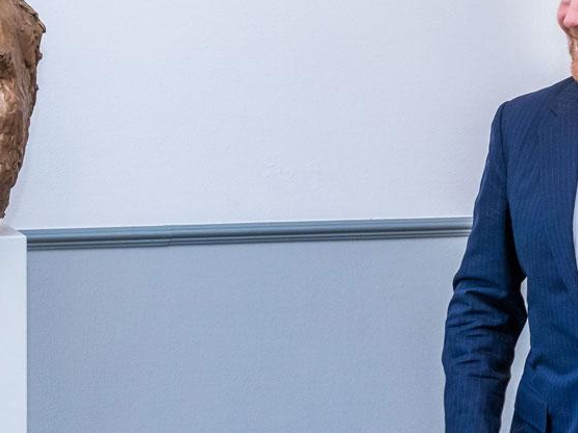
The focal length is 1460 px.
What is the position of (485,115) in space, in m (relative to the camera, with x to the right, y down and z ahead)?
(0.43, -0.22, 3.18)

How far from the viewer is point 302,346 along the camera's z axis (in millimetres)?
3127

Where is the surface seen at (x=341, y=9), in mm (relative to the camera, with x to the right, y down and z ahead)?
(109, -437, 3086)

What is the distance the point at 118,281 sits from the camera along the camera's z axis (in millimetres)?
3025

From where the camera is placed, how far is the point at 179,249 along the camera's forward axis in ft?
10.0

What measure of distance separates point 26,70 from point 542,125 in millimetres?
811

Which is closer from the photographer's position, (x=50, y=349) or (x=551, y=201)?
(x=551, y=201)

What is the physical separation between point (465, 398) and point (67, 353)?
1127 millimetres

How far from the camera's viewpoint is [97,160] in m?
3.01

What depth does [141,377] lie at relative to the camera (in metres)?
3.06

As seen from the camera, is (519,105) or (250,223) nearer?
(519,105)

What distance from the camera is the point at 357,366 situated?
3155 mm

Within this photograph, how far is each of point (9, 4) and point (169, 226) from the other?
0.85 meters

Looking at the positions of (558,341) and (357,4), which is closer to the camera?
(558,341)

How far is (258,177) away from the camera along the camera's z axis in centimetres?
308

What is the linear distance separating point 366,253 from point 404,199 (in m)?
0.14

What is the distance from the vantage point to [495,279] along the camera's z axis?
220 cm

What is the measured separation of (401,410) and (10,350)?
110cm

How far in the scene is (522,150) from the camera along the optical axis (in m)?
2.19

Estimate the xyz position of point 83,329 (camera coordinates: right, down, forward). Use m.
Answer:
(-0.41, 0.23, 3.02)

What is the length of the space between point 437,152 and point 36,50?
3.52 ft
